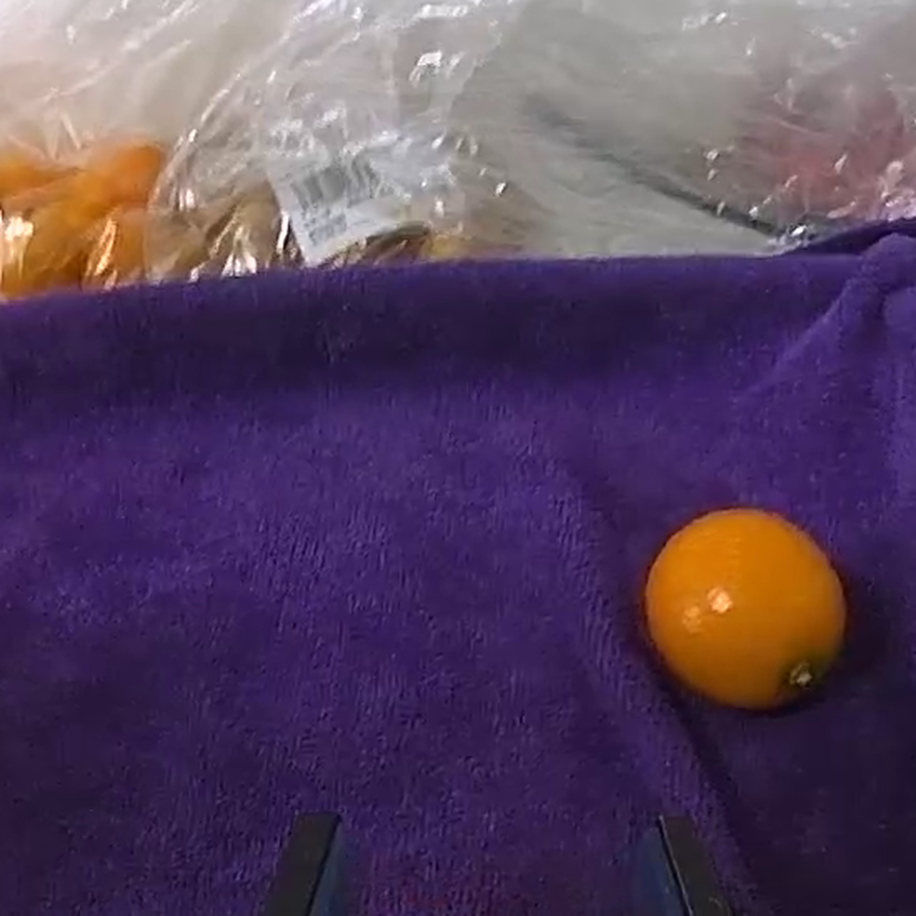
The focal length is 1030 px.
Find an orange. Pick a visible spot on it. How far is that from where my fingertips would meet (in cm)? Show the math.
Where the fingertips would meet: pixel (508, 868), depth: about 12.9 cm
Orange: pixel (743, 597), depth: about 16.1 cm
Ahead = object depth - fingertip depth = 16.1 - 12.9 = 3.2 cm
Right of the fingertips: about 3.8 cm
Down from the fingertips: about -3.5 cm
Total distance = sqrt(ahead^2 + right^2 + down^2) = sqrt(3.2^2 + 3.8^2 + (-3.5)^2) = 6.1 cm
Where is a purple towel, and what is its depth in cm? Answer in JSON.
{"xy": [132, 582], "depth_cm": 20.7}
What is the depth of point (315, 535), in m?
0.212
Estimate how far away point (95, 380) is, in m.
0.239
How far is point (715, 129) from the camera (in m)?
0.241
